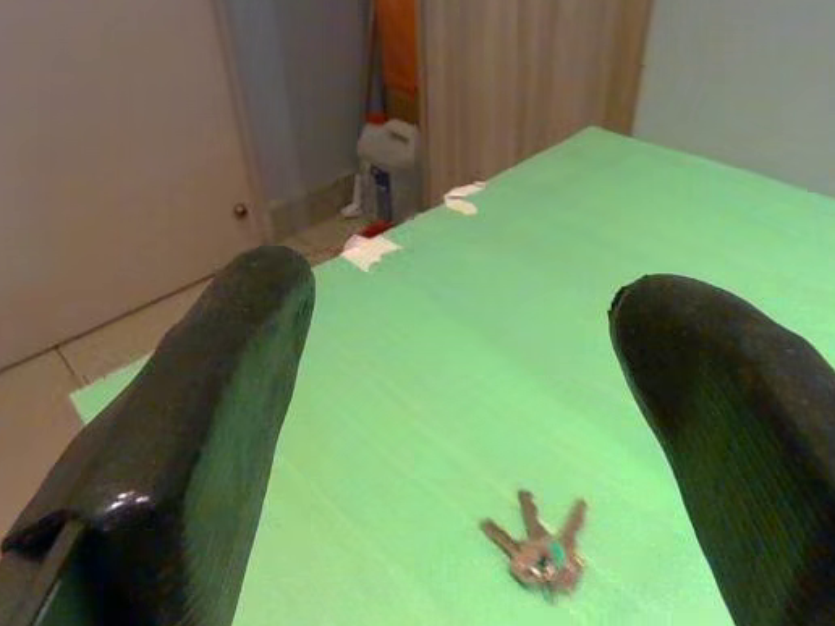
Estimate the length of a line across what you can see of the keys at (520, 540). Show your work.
Real span ≈ 4.4 cm
Edge pixels: (487, 536), (577, 549)
Span in the image = √((577 − 487)² + (549 − 536)²) = 91 px
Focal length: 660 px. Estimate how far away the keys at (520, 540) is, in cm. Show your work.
Distance = focal length × real span / span in the image = 660 × 4.4 / 91 = 31.9 cm
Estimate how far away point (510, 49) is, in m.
0.943
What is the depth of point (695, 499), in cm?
8.2
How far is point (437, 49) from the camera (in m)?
1.044
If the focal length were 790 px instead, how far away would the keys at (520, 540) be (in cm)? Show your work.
Distance = focal length × real span / span in the image = 790 × 4.4 / 91 = 38.2 cm
